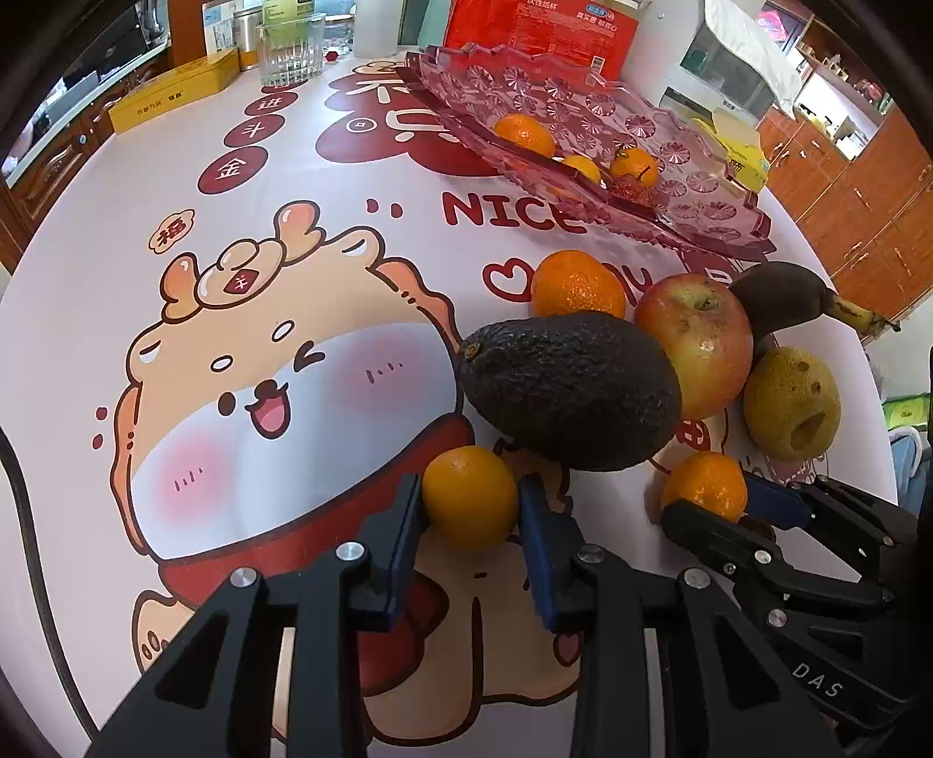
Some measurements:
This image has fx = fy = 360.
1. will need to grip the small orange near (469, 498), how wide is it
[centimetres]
3.0
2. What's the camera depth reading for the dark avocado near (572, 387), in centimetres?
10.5
